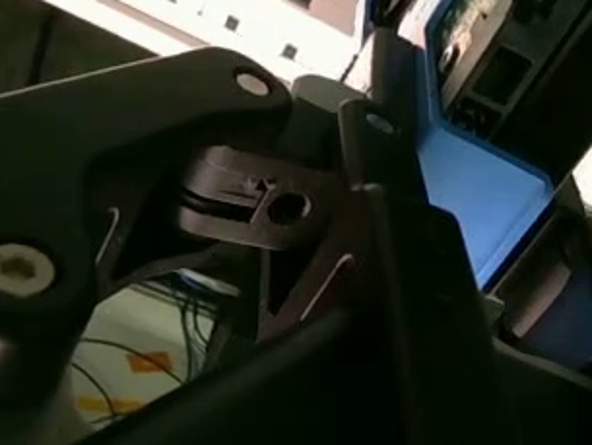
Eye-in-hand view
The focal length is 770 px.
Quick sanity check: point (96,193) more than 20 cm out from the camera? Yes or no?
no

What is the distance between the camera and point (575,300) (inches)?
4.5 in

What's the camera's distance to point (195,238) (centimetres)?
11.0 cm

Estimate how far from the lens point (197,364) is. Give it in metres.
1.577 m

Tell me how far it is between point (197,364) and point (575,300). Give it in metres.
1.504 m

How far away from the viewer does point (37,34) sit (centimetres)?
139.9 cm

